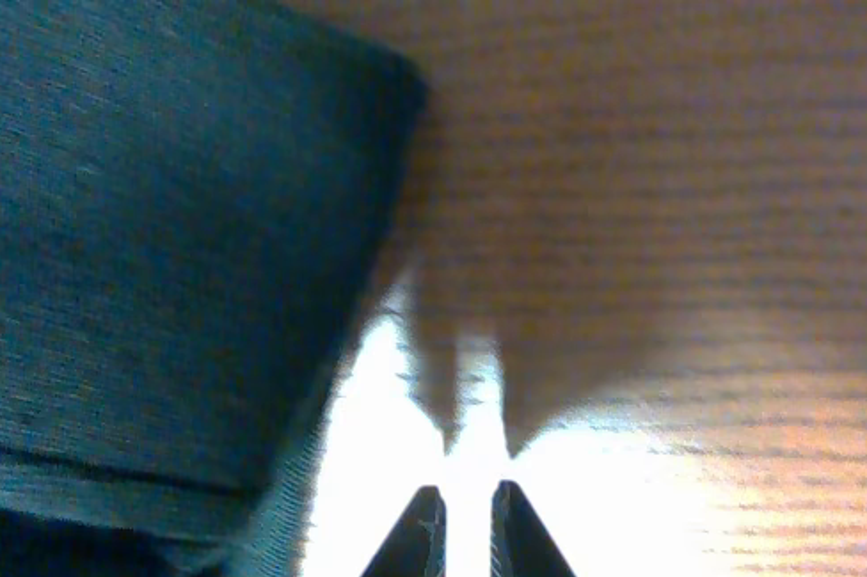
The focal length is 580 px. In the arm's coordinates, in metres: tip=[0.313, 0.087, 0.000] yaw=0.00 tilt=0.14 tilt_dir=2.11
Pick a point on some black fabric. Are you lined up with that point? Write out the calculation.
Black fabric: at (157, 141)
Spot straight below the gripper: (473, 484)
Gap right in the image ≈ -0.049 m
Gap up in the image ≈ 0.061 m
Image right, in the arm's axes = (cos(yaw), sin(yaw)) = (cos(0.00), sin(0.00)) = (1.000, 0.000)
Image up, in the arm's axes = (-sin(yaw), cos(yaw)) = (0.000, 1.000)
Move = gap right × image right + gap up × image up = -0.049 × (1.000, 0.000) + 0.061 × (0.000, 1.000) = (-0.049, 0.061) m
Goal = tip + move = (0.313, 0.087) + (-0.049, 0.061) = (0.264, 0.148) m
Distance to move = √((-0.049)² + 0.061²) = 0.078 m
Lined up (within 0.02 m)? 0.078 ≥ 0.02, so no
